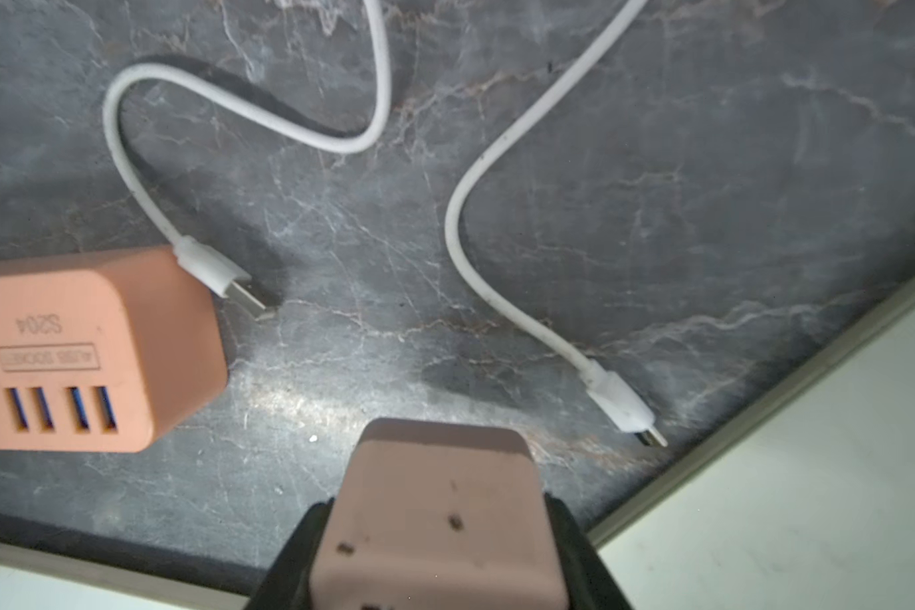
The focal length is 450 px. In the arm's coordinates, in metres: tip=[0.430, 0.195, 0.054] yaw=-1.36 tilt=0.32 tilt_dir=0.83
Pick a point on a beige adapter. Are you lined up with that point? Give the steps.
Beige adapter: at (64, 351)
Going straight down, the gripper lands at: (465, 421)
Error right in the image ≈ -0.104 m
Error up in the image ≈ 0.024 m
Image right, in the arm's axes = (cos(yaw), sin(yaw)) = (cos(-1.36), sin(-1.36)) = (0.209, -0.978)
Image up, in the arm's axes = (-sin(yaw), cos(yaw)) = (0.978, 0.209)
Move = error right × image right + error up × image up = -0.104 × (0.209, -0.978) + 0.024 × (0.978, 0.209) = (0.002, 0.107) m
Target = tip + move = (0.430, 0.195) + (0.002, 0.107) = (0.432, 0.302) m
Distance to move = √(0.002² + 0.107²) = 0.107 m
Lined up (within 0.02 m)? 0.107 ≥ 0.02, so no
